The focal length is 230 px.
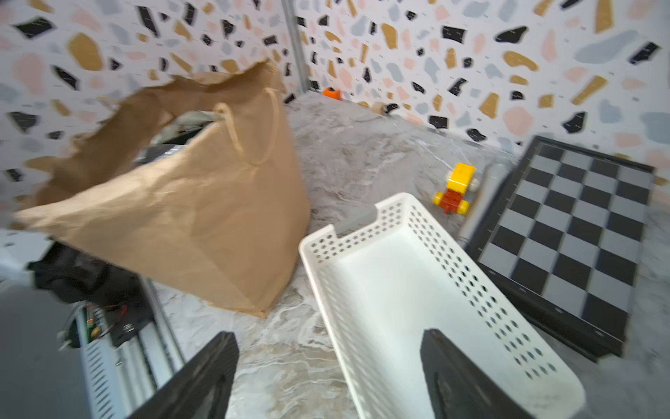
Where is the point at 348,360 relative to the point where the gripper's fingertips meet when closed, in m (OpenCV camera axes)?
(0.023, 0.135, 0.212)

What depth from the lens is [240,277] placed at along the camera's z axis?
1.047ft

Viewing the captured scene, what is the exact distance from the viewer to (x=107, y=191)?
0.212 meters

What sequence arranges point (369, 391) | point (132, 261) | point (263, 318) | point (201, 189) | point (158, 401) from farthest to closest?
point (263, 318) → point (369, 391) → point (132, 261) → point (201, 189) → point (158, 401)

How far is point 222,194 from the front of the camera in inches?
10.01

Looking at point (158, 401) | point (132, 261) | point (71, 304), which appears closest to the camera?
point (158, 401)

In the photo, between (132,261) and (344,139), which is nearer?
(132,261)

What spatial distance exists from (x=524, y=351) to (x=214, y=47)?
891 mm

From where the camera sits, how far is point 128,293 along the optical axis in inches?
17.95

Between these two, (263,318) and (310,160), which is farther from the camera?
(310,160)

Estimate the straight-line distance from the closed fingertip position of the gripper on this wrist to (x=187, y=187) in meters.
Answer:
0.200

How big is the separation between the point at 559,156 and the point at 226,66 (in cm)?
85.1

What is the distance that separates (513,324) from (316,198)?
0.395 meters

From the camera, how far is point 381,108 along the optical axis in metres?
0.715

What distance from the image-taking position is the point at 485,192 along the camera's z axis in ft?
1.434

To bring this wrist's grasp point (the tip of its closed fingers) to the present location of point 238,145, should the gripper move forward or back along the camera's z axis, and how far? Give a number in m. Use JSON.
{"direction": "forward", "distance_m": 0.146}

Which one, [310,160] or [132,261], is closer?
[132,261]

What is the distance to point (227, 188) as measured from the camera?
25.6 centimetres

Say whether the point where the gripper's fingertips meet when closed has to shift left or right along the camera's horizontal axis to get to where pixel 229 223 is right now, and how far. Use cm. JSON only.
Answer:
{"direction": "left", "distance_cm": 11.7}

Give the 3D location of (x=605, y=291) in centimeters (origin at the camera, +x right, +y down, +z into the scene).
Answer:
(35.8, 10.1, 30.4)

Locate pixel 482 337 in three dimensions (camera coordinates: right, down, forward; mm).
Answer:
(212, 168, 325)

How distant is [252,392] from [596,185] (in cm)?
63.8

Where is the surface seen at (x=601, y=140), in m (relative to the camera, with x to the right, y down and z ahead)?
(0.504, -0.118, 0.434)

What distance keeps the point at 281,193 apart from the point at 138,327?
0.358m

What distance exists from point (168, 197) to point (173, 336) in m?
0.307

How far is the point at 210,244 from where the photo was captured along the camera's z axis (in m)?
0.270

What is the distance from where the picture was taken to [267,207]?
31.3 centimetres
